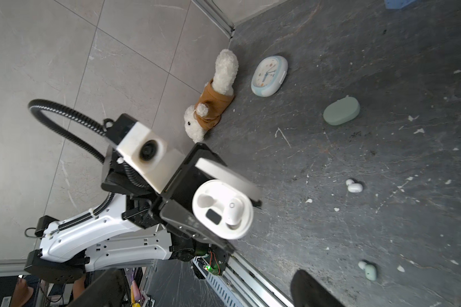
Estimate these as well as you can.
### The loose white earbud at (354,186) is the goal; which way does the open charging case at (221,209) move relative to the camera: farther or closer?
farther

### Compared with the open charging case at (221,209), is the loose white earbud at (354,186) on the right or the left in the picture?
right

